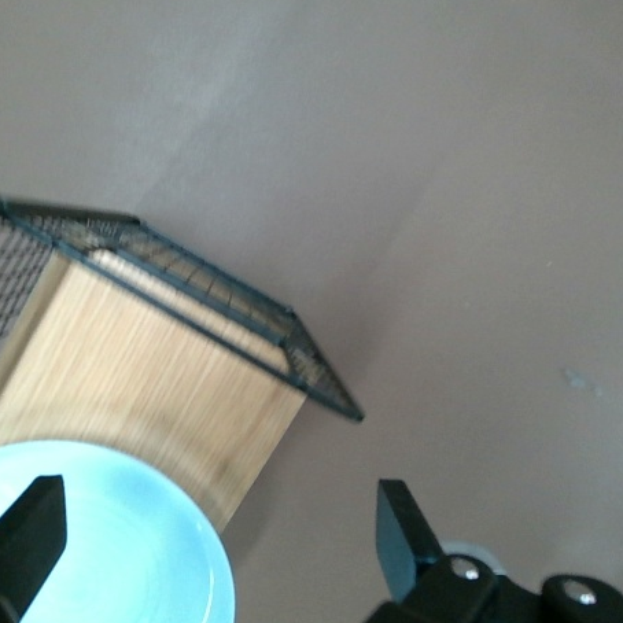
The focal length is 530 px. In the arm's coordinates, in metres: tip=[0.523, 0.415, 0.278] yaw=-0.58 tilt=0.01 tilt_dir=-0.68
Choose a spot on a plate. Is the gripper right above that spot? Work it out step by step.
Plate: pixel (143, 561)
Where the gripper would land: (236, 384)
Gap right in the image ~ -0.053 m
Gap up in the image ~ -0.097 m
Image right, in the arm's axes = (cos(yaw), sin(yaw)) = (cos(-0.58), sin(-0.58)) = (0.836, -0.548)
Image up, in the arm's axes = (-sin(yaw), cos(yaw)) = (0.548, 0.836)
Move = gap right * image right + gap up * image up = -0.053 * (0.836, -0.548) + (-0.097) * (0.548, 0.836) = (-0.097, -0.052) m
New position = tip + move = (0.523, 0.415) + (-0.097, -0.052) = (0.426, 0.363) m
Distance to move = sqrt((-0.097)**2 + (-0.052)**2) = 0.110 m
Lined up (within 0.02 m)? 0.110 >= 0.02, so no
